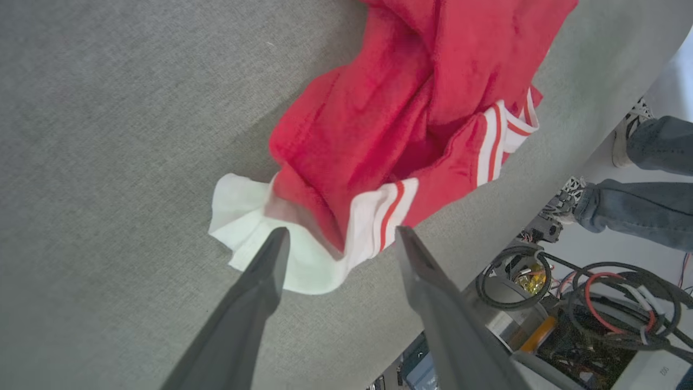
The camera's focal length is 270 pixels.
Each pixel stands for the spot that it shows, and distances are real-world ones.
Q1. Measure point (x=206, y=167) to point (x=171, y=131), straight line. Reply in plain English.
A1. The distance from point (x=206, y=167) to point (x=171, y=131) is 0.03 metres.

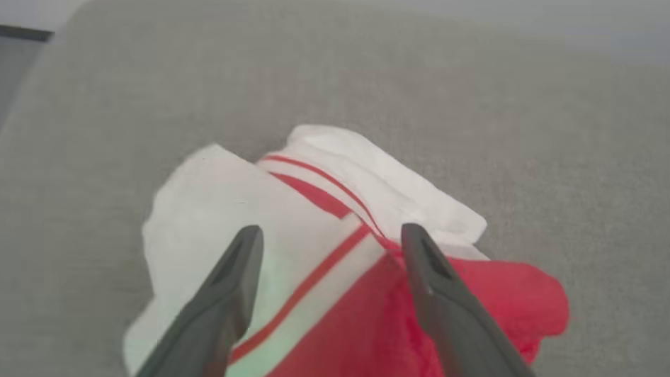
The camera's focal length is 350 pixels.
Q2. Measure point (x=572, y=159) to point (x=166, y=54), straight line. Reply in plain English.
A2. The distance from point (x=572, y=159) to point (x=166, y=54) is 0.32 metres.

